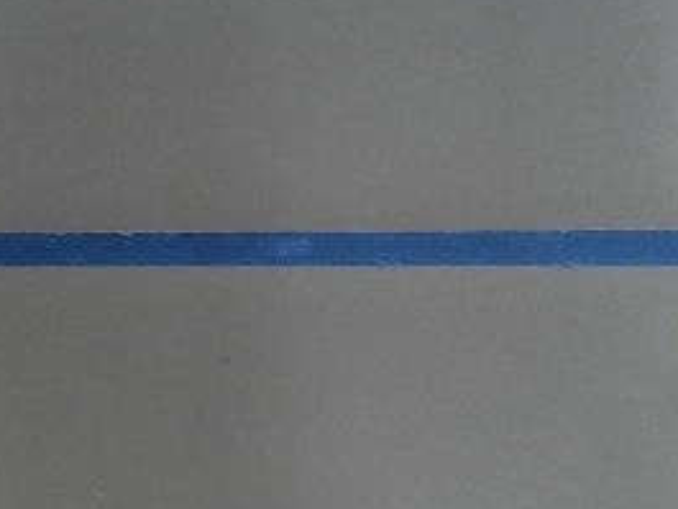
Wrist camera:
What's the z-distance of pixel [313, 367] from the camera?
It's 345 millimeters away.
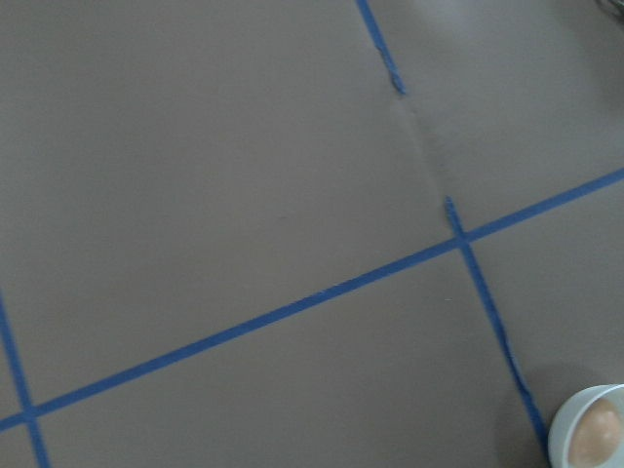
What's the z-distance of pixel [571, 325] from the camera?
It's 405 millimeters away.
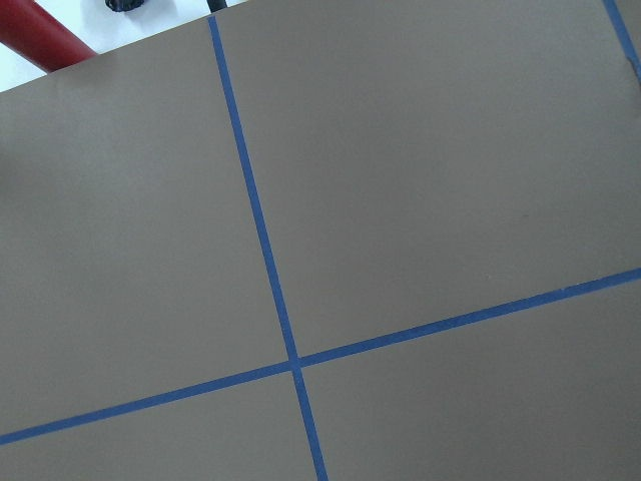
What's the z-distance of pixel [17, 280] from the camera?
It's 528 millimeters away.
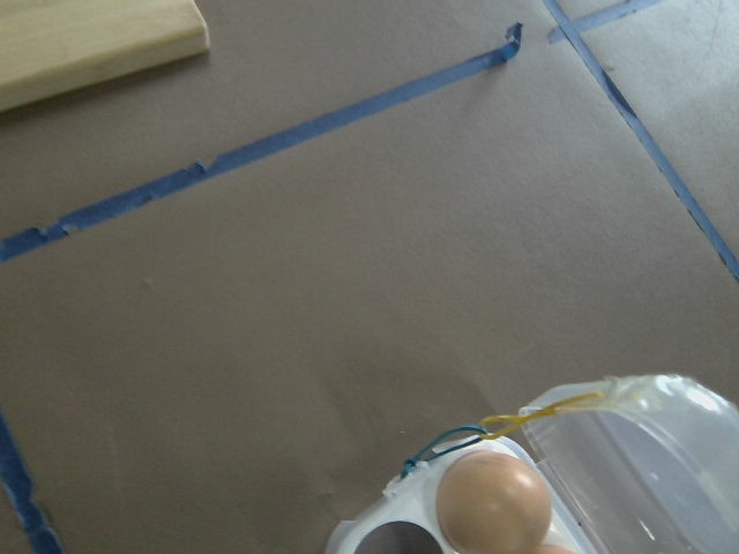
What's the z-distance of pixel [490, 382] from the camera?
It's 280 millimeters away.
